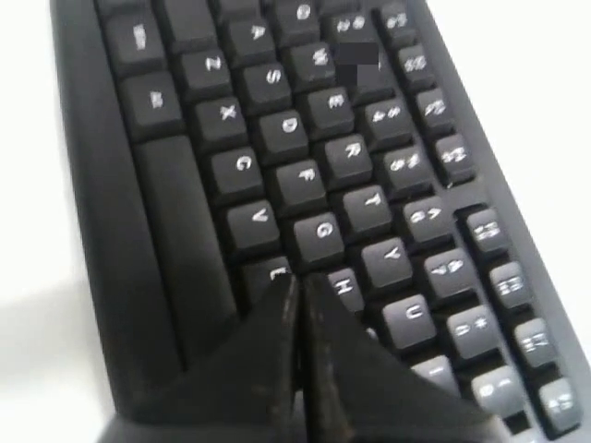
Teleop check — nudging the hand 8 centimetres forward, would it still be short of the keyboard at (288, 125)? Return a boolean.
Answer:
false
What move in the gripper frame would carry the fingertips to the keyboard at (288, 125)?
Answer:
left 0.3 centimetres, up 4.4 centimetres and forward 5.4 centimetres
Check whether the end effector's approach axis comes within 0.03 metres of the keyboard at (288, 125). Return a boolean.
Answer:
false
